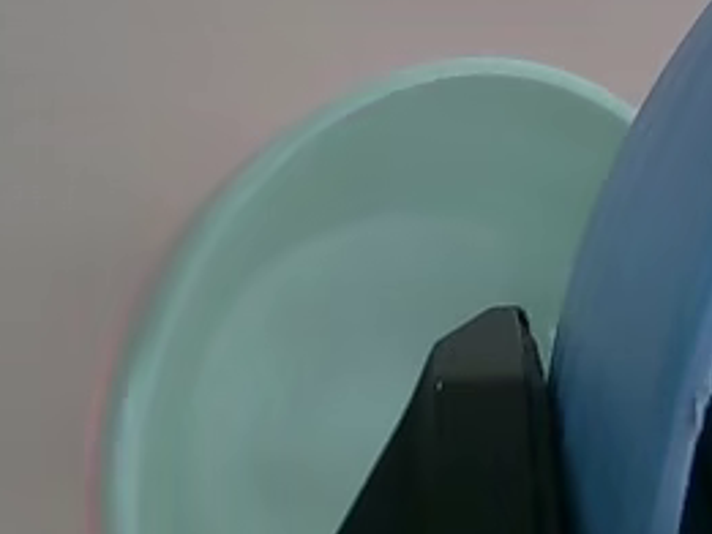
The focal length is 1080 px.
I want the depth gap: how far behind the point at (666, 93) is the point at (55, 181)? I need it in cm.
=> 15.5
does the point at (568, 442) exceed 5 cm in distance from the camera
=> yes
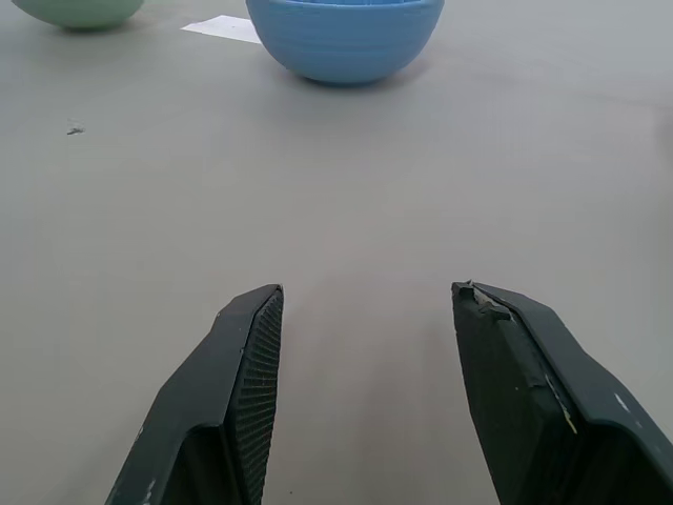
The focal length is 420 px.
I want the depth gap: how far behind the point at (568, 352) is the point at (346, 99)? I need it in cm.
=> 20.3
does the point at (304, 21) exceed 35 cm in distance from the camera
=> no
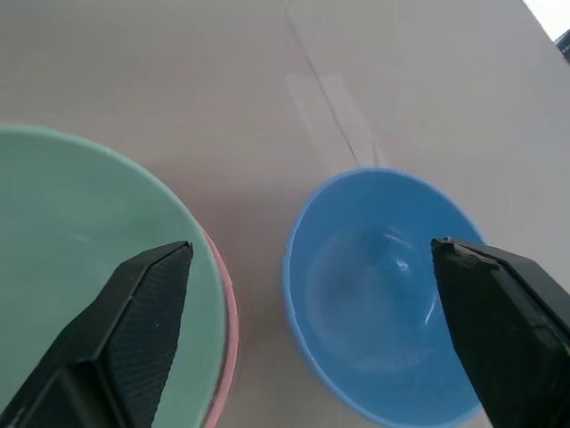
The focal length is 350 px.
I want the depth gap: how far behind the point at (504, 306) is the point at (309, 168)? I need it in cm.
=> 19.3
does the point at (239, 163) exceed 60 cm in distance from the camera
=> no
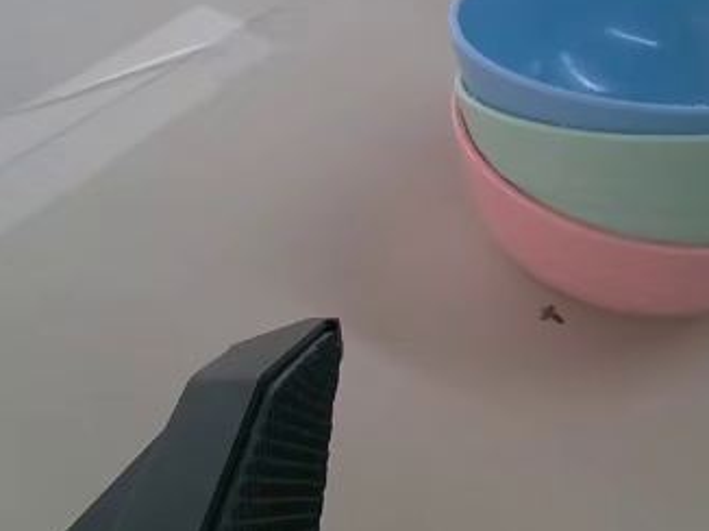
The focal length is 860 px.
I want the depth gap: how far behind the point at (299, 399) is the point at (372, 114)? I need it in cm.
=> 27.7
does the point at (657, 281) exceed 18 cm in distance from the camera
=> yes
